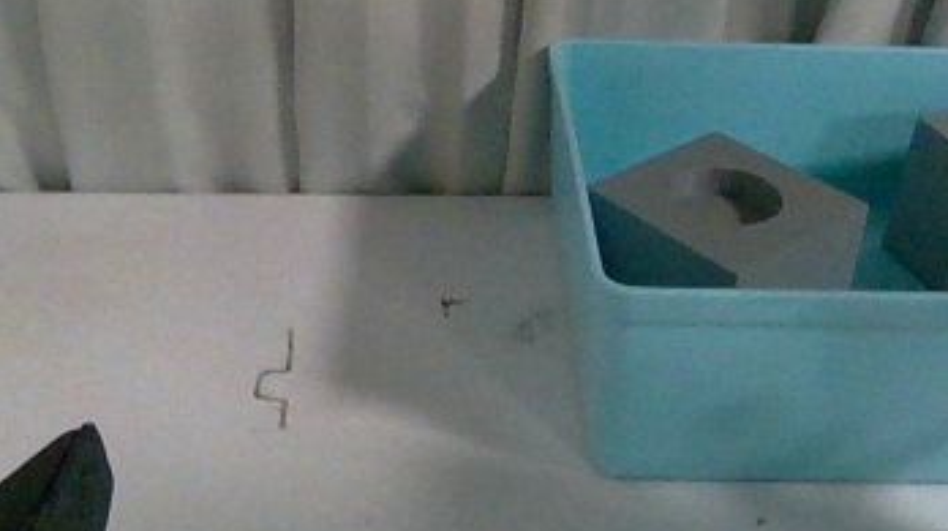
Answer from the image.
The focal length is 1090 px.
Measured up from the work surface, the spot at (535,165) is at 22 mm.
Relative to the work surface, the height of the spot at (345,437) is 0 mm.
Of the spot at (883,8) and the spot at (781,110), the spot at (883,8) is higher.
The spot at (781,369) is 66 mm above the work surface.
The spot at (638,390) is 54 mm above the work surface.
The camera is 336 mm above the work surface.
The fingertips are 264 mm off the work surface.
